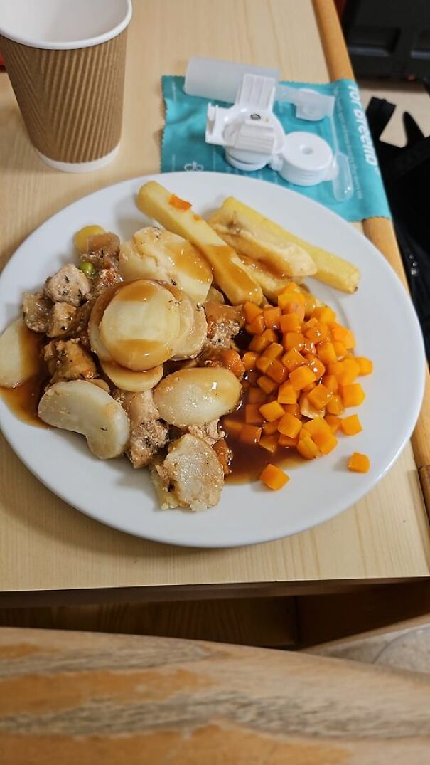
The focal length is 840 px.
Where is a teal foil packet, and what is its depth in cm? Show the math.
Pixel: (347, 129)
Edge pixels: (165, 122), (377, 163)
Apparent size = √((377 − 165)² + (163 − 122)²) = 216 px
True size ≈ 14.5 cm
Distance = focal length × true size / apparent size = 840 × 14.5 / 216 = 56.4 cm
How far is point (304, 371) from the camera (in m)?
0.446
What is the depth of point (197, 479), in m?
0.409
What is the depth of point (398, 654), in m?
0.616
